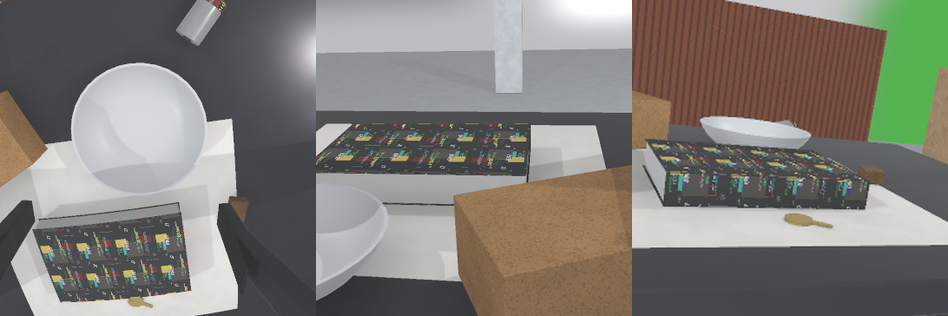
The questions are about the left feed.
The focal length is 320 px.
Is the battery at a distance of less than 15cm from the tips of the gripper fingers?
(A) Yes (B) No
(B)
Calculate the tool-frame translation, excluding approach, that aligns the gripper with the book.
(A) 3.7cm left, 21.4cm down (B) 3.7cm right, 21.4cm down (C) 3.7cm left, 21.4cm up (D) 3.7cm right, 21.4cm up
(A)
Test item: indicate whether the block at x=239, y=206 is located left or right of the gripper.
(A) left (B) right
(B)
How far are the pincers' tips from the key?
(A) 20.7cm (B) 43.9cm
(B)
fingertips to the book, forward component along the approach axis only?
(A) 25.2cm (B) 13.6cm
(A)
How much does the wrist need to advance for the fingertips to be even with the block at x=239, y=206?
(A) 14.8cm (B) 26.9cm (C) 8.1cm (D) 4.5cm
(B)
